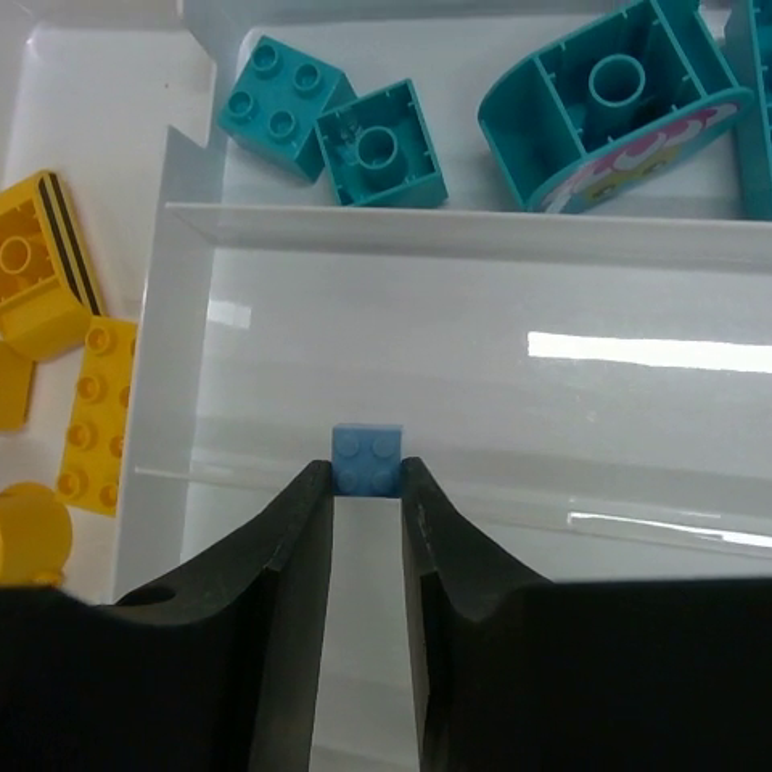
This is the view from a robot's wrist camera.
Going 200 mm along the direction the fingers point: short of the small light blue lego @ (283, 89) still? Write 1 for yes and 0 for no. -> 0
how far ahead of the gripper tips is the blue brick @ (377, 145) along its axis
Reply in plain English. -> Approx. 97 mm.
What side-to-side motion aligns the claw with the blue brick @ (377, 145)? Reply in plain English. -> 2 mm to the right, roughly.
can u tell if the small light blue lego @ (283, 89) is left or right of gripper
Reply in plain English. -> left
